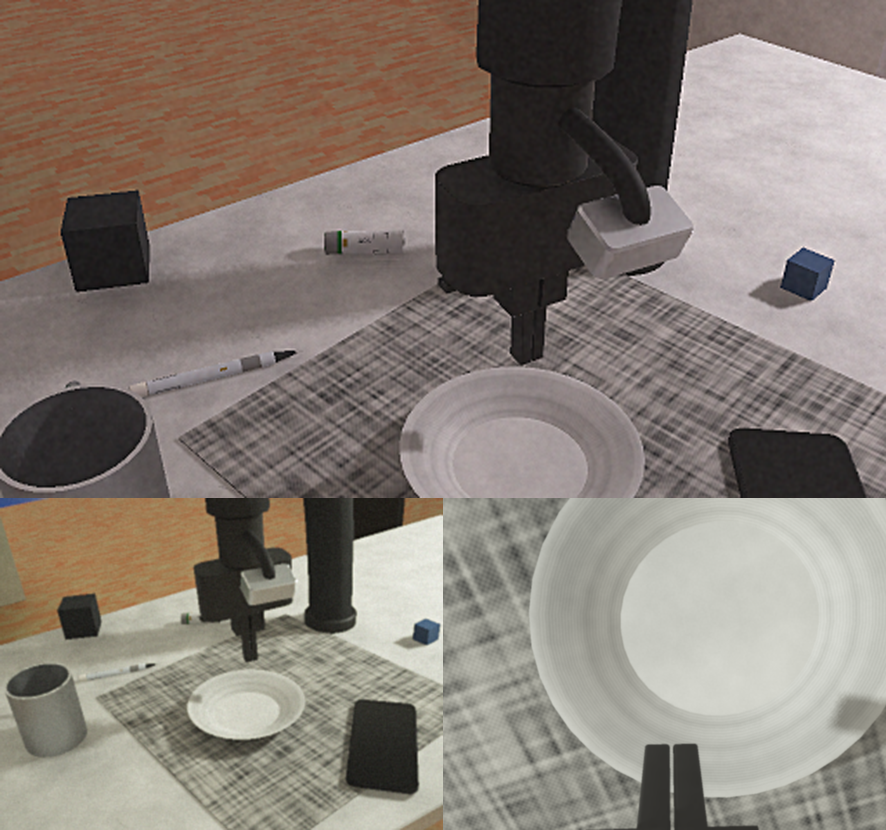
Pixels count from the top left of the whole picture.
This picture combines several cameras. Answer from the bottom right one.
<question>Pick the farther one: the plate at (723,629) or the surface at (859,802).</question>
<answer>surface at (859,802)</answer>
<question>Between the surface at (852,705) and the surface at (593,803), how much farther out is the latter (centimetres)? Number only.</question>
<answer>4.0</answer>
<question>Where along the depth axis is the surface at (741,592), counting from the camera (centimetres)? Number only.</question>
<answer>18.6</answer>
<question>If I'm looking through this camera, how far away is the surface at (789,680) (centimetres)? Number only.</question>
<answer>19.9</answer>
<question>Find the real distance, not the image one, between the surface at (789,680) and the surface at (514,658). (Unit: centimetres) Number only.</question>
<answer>12.7</answer>
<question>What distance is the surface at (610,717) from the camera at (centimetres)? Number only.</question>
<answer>19.6</answer>
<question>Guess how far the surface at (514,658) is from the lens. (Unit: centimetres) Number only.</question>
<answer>20.3</answer>
